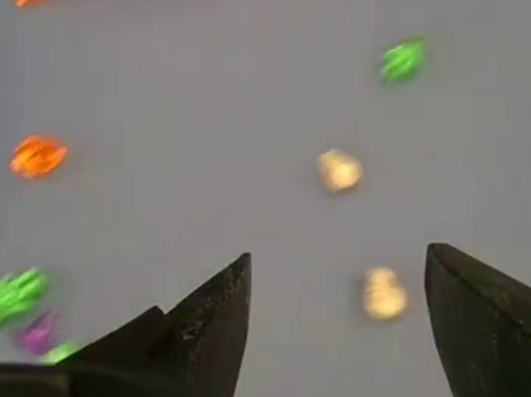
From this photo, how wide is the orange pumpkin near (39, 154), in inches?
1.1 inches
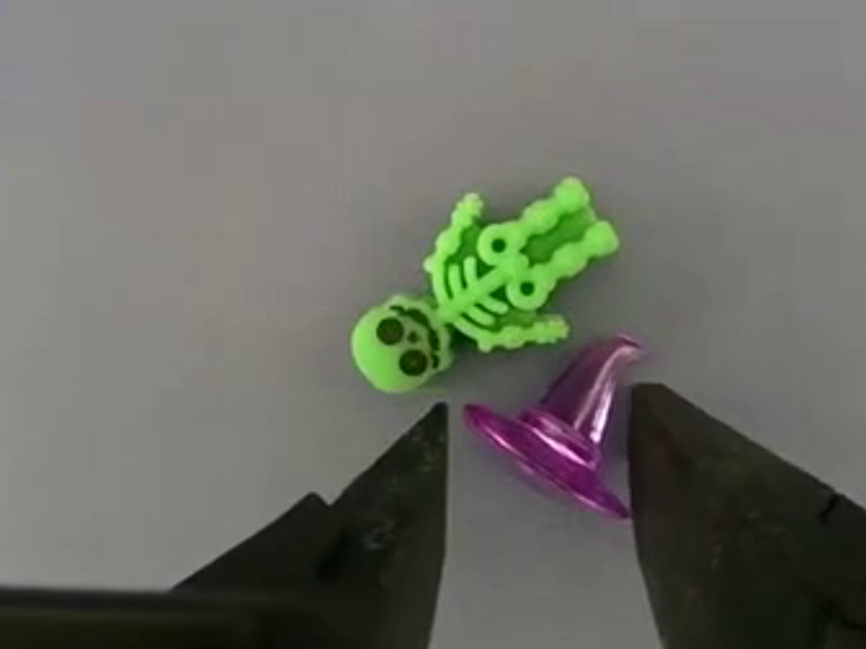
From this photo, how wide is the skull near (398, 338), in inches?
0.4 inches
